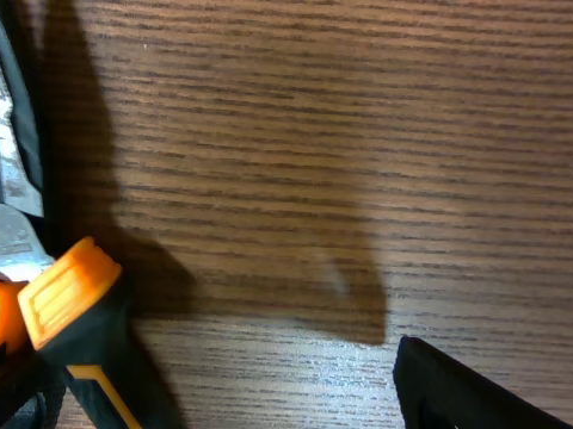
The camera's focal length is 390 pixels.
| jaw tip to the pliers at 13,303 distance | 50 mm. |
